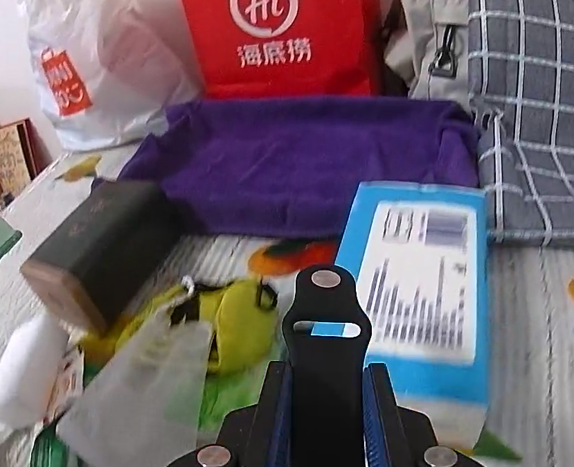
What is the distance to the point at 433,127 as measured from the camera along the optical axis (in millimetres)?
430

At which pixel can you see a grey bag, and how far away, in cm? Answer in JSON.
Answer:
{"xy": [429, 32], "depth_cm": 43.6}

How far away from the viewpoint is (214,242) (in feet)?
1.216

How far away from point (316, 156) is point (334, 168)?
0.034 m

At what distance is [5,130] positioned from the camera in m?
0.842

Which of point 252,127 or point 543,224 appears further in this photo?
point 252,127

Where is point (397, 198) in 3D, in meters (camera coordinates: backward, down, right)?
(-0.273, -0.023, 0.072)

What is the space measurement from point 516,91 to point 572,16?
0.109 meters

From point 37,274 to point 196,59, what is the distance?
0.426m

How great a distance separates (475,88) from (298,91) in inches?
9.01

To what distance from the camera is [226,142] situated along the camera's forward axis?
0.516 m

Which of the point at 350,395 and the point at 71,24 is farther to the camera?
the point at 71,24

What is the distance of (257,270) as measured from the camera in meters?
0.335

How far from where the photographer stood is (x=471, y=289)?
0.206m

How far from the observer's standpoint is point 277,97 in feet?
1.744

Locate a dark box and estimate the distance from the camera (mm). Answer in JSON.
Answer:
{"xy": [104, 247], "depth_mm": 302}

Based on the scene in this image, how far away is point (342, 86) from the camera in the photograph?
499mm

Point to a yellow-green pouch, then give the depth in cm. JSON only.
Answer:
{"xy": [235, 316], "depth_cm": 24.3}

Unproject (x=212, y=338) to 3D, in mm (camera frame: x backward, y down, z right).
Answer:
(-236, 59, -43)
